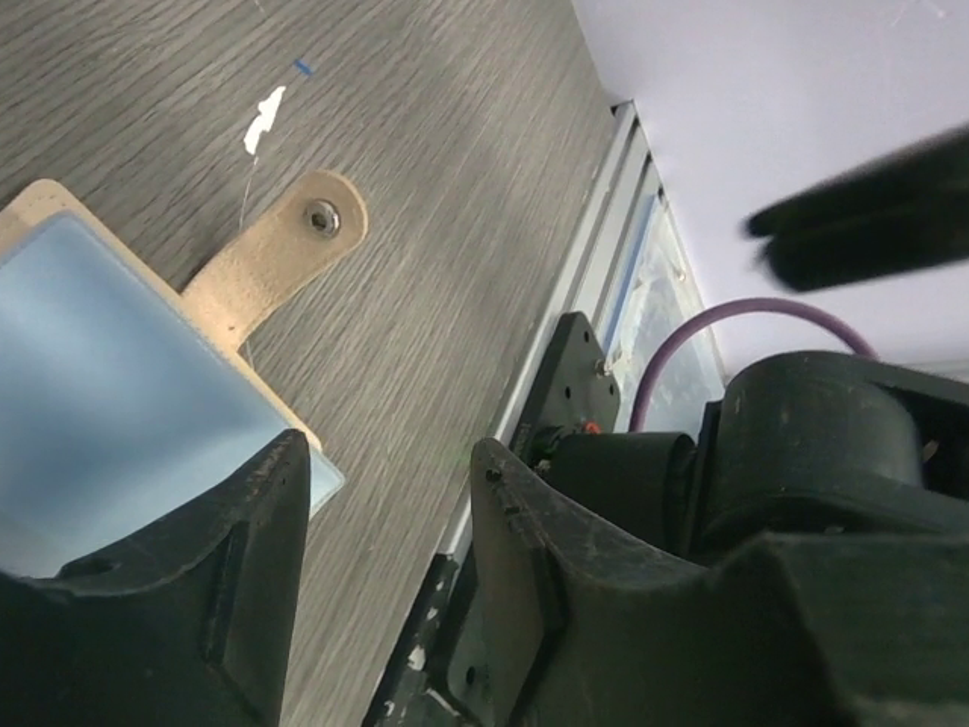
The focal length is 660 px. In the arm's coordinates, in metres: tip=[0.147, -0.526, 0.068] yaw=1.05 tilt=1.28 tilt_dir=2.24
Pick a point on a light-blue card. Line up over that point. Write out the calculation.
Light-blue card: pixel (44, 379)
Going straight down, the gripper lands at: (251, 457)
Gap right in the image ≈ -0.058 m
Gap up in the image ≈ 0.011 m
Image right, in the arm's axes = (cos(yaw), sin(yaw)) = (cos(1.05), sin(1.05)) = (0.498, 0.867)
Image up, in the arm's axes = (-sin(yaw), cos(yaw)) = (-0.867, 0.498)
Move = gap right × image right + gap up × image up = -0.058 × (0.498, 0.867) + 0.011 × (-0.867, 0.498) = (-0.038, -0.045) m
Goal = tip + move = (0.147, -0.526) + (-0.038, -0.045) = (0.109, -0.571) m
Length of the move = √((-0.038)² + (-0.045)²) = 0.059 m
Already lined up (within 0.02 m)? 0.059 ≥ 0.02, so no
